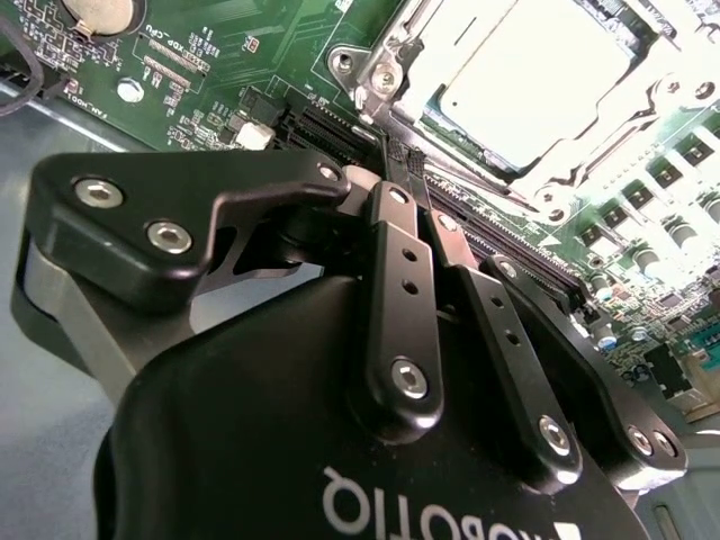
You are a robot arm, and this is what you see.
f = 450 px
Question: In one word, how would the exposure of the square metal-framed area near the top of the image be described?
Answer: Overexposed

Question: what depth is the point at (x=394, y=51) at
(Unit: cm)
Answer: Somewhere near 12.6 centimetres.

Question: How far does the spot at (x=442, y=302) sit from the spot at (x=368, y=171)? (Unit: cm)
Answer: I get 5.0 centimetres.

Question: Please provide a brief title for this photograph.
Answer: Robotic Gripper Above a Green Circuit Board

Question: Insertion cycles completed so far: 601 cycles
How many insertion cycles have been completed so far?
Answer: A total of 601 insertion cycles have been completed so far.

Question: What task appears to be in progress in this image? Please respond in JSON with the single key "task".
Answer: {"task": "manipulating a component on a circuit board"}

